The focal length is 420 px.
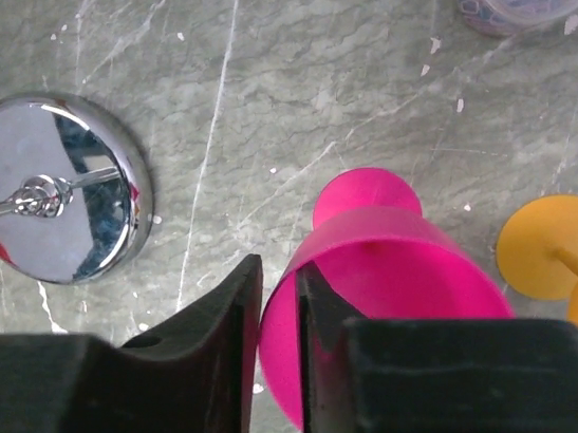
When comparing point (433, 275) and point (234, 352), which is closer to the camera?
point (234, 352)

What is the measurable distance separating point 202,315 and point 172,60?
0.772 ft

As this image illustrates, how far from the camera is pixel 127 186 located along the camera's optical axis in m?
0.29

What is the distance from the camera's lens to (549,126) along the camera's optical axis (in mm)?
256

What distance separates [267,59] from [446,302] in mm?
192

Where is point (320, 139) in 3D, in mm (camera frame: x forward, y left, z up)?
(279, -21, 52)

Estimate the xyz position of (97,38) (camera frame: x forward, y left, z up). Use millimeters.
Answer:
(284, 131, 122)

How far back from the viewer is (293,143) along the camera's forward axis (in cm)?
28.3

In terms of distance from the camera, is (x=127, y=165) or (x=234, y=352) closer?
(x=234, y=352)

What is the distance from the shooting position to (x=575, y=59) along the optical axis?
0.24 meters

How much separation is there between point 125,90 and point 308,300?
250mm

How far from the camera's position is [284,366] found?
138 millimetres

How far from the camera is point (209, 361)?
0.06 m

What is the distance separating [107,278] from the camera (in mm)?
335

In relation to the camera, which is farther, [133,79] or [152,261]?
[152,261]

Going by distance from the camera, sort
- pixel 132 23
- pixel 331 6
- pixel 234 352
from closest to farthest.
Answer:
pixel 234 352
pixel 331 6
pixel 132 23

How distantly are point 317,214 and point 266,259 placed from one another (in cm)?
5.2

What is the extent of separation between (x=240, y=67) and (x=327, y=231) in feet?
0.55

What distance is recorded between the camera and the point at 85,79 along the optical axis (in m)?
0.29

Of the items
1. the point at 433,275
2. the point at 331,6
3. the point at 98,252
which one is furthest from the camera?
the point at 98,252

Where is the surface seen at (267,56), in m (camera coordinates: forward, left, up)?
(0.271, 0.014, 0.105)

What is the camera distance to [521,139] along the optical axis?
0.853 feet

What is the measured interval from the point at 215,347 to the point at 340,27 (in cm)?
24.0
